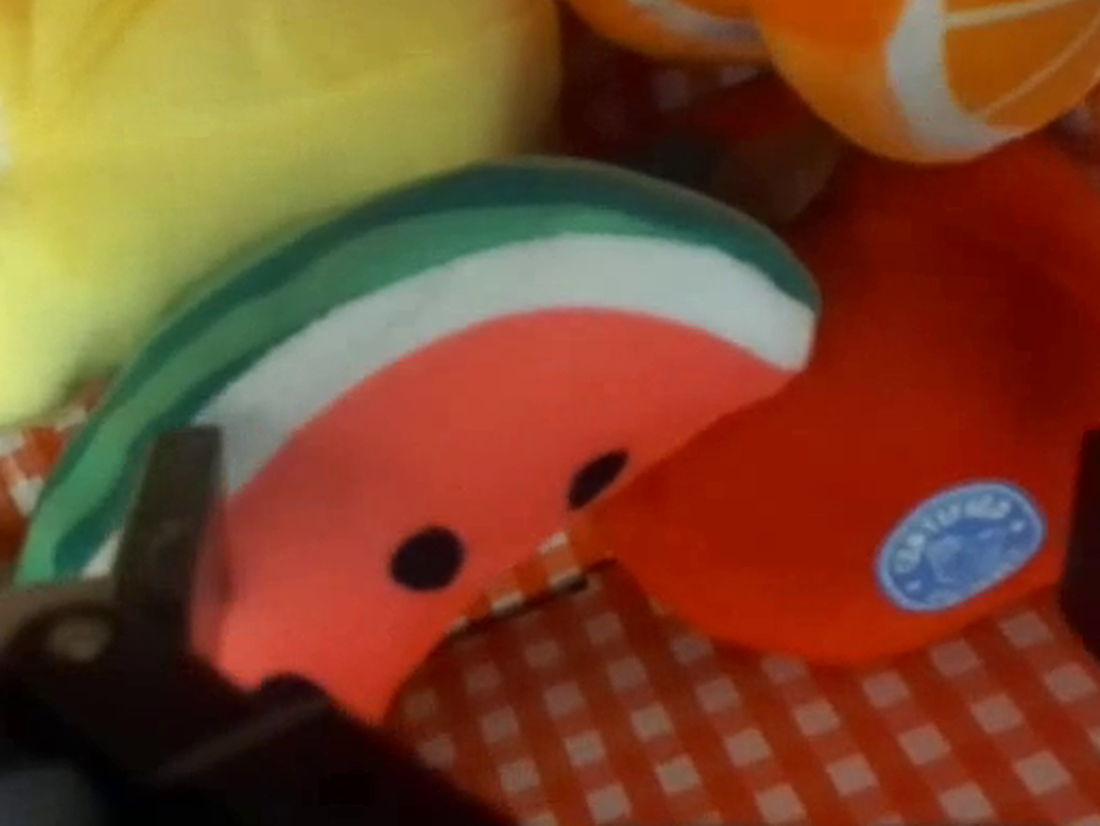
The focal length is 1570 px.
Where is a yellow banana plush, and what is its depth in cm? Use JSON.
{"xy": [249, 69], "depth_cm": 19.2}
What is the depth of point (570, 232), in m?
0.161
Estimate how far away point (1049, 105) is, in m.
0.175
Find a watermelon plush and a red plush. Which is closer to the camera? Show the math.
Watermelon plush: at (467, 347), depth ≈ 16.0 cm
Red plush: at (857, 514), depth ≈ 18.5 cm
Compare the depths: 16.0 < 18.5
Closer to the camera: watermelon plush
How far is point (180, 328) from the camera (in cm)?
17.2
